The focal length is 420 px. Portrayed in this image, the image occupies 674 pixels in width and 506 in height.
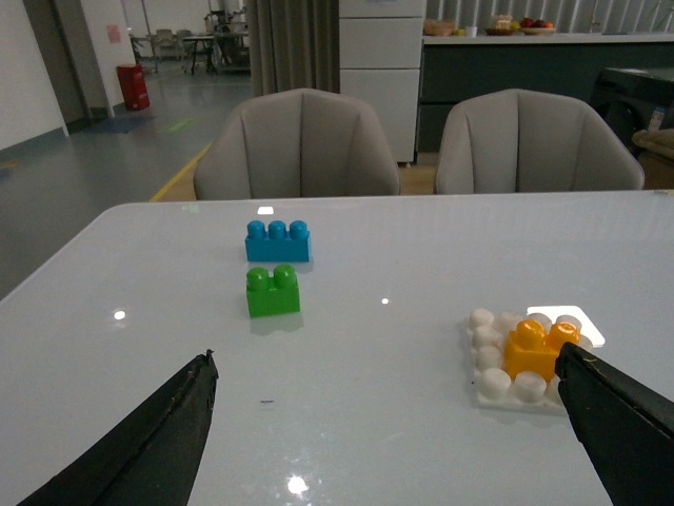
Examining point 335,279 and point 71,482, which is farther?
point 335,279

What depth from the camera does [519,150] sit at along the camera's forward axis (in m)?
1.055

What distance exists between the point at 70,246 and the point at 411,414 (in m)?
0.645

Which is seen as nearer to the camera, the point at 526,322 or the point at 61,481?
the point at 61,481

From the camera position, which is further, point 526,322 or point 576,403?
point 526,322

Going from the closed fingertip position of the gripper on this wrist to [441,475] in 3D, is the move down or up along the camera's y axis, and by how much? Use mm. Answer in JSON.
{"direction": "down", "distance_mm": 158}

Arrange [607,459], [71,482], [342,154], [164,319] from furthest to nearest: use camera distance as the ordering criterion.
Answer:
[342,154] → [164,319] → [607,459] → [71,482]

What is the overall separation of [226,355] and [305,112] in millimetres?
735

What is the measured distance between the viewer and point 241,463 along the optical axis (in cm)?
35.7

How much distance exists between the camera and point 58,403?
421 mm

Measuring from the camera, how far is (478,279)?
1.986ft

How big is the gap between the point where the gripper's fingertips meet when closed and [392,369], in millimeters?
365

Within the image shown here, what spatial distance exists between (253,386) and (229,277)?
22.5 cm

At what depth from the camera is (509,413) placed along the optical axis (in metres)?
0.397

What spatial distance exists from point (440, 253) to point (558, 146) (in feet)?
1.920

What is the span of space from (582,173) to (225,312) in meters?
0.919

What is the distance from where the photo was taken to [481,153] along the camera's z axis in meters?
1.029

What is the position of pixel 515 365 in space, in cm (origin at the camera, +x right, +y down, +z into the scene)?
(17.4, 10.3, 41.0)

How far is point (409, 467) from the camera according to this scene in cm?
35.3

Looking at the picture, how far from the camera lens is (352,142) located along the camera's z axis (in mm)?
1001

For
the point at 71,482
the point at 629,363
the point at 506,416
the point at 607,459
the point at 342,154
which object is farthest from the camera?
the point at 342,154

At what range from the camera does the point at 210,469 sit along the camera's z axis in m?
0.353

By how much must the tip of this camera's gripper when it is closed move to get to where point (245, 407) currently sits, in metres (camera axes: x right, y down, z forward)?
(-0.098, 0.123, 0.308)

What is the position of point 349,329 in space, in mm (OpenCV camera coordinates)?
(14, 85, 511)

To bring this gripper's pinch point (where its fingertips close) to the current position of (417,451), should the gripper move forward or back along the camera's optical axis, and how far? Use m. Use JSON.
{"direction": "forward", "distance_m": 0.264}

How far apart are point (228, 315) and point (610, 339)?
0.460 m

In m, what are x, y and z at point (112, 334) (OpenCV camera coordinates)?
(-0.276, 0.092, 0.512)
